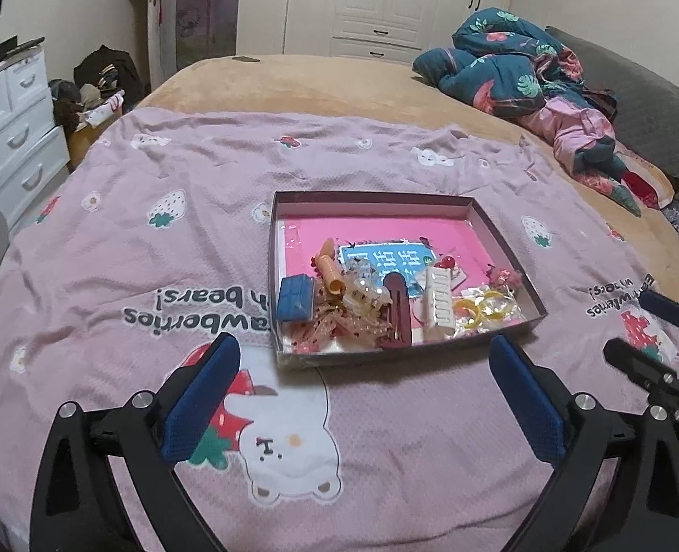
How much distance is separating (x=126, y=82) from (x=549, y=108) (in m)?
2.33

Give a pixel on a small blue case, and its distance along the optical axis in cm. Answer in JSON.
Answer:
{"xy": [294, 300], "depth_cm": 28.0}

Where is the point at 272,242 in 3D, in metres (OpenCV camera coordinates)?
(-0.074, -0.036, 0.330)

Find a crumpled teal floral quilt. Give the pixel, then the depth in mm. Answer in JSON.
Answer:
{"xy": [508, 65], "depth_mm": 865}

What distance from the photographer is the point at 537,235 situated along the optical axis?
441mm

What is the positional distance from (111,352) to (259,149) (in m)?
0.40

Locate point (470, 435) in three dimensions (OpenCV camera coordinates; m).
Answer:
(0.117, 0.150, 0.238)

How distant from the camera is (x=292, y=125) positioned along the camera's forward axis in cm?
58.2

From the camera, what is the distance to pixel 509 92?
885 mm

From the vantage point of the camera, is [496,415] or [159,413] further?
[496,415]

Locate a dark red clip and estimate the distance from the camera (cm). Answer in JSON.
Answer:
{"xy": [397, 312], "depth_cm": 30.4}

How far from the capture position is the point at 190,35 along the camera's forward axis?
88.39 inches

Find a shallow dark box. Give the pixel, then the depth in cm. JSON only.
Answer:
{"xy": [404, 196], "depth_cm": 42.2}

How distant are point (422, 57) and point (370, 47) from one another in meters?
1.30

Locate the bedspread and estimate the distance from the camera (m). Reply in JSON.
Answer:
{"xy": [113, 235], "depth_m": 0.325}

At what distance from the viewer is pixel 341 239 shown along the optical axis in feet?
1.29

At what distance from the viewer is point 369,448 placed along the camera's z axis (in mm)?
228

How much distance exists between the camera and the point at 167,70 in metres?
2.24

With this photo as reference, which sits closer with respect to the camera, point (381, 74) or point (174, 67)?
point (381, 74)

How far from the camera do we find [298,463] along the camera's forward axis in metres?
0.21

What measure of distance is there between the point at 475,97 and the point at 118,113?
1778 mm

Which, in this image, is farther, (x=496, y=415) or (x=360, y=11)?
(x=360, y=11)
